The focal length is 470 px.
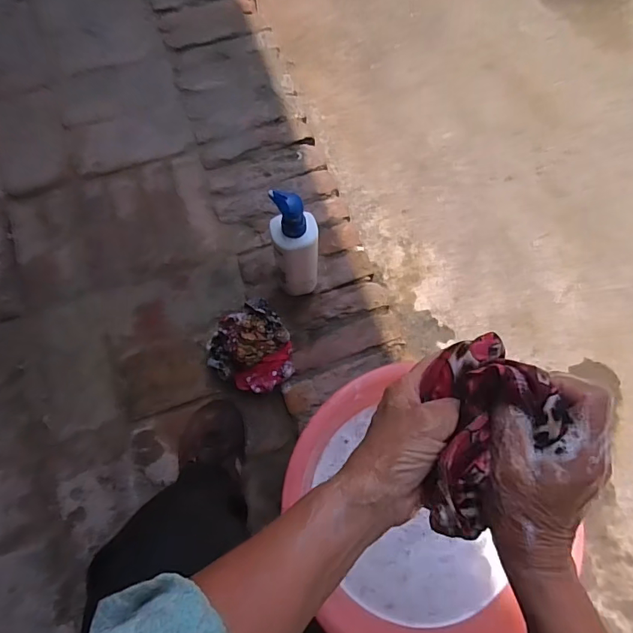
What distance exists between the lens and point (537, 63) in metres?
1.09

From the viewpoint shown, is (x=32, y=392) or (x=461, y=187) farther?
(x=461, y=187)

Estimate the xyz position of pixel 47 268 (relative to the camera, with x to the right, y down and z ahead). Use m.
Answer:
(-0.483, -0.086, 0.839)

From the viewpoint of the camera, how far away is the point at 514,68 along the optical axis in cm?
108.4

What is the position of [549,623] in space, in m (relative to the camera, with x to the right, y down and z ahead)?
(0.136, 0.180, 0.274)

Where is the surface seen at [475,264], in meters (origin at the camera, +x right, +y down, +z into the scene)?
(0.319, -0.105, 0.937)

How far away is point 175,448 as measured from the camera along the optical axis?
2.400ft

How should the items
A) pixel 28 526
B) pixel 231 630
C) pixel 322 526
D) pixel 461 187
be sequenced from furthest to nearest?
pixel 461 187, pixel 28 526, pixel 322 526, pixel 231 630

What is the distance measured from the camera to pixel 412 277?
920 mm

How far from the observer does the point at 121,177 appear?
90.3 cm

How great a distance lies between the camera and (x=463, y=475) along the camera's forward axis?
0.29 meters

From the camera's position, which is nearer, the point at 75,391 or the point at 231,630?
the point at 231,630

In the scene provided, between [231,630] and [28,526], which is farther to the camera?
[28,526]

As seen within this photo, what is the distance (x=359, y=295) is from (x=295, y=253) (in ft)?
0.60

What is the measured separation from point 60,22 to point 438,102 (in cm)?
81.4

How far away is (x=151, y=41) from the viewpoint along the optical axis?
3.225 feet

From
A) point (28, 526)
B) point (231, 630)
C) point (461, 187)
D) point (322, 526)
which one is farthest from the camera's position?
point (461, 187)

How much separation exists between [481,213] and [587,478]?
30.57 inches

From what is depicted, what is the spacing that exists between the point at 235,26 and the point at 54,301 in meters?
0.68

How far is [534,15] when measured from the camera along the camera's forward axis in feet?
3.76

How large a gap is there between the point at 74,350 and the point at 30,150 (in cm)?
41.0

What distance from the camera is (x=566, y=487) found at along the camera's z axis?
26.8 cm

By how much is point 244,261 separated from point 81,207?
0.33 metres
